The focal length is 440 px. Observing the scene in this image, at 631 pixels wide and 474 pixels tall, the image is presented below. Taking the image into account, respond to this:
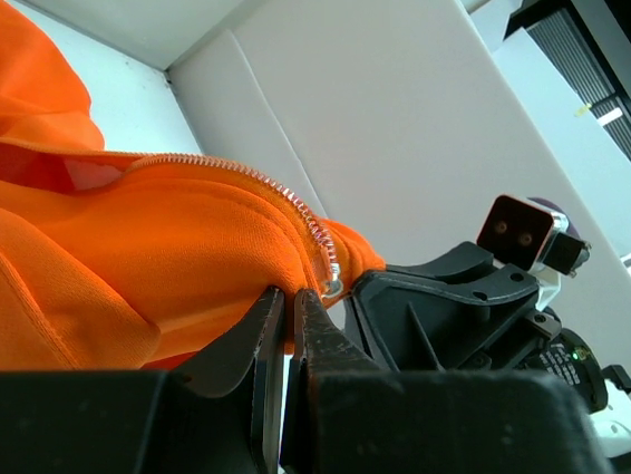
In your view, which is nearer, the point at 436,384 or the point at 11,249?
the point at 436,384

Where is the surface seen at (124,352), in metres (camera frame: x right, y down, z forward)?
(-0.065, 0.039, 0.145)

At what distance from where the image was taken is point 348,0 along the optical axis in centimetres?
77.6

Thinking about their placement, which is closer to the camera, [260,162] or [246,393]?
[246,393]

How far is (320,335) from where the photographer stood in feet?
0.323

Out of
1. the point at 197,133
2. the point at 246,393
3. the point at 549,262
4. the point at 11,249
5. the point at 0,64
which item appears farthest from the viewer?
the point at 197,133

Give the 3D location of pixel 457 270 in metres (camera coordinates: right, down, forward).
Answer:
(0.080, 0.019, 0.248)

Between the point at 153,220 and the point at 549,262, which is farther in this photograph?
the point at 549,262

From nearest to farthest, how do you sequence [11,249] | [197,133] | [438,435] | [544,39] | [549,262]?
[438,435] → [11,249] → [549,262] → [197,133] → [544,39]

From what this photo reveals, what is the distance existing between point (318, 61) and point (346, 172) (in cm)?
20.8

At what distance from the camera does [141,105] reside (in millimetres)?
700

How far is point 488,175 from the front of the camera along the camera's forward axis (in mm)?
726

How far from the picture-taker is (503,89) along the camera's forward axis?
2.338 feet

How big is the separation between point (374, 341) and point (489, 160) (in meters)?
0.611

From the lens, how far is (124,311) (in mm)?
142

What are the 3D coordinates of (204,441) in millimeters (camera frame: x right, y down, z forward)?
(-13, 24, 50)

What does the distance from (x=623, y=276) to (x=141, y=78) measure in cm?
84.7

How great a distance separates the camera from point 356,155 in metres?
0.793

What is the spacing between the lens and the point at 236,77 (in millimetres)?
852

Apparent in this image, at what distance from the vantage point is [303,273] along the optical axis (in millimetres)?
152

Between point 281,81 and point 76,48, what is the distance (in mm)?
348

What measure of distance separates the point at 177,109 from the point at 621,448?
0.814m

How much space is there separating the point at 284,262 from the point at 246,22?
2.682 ft
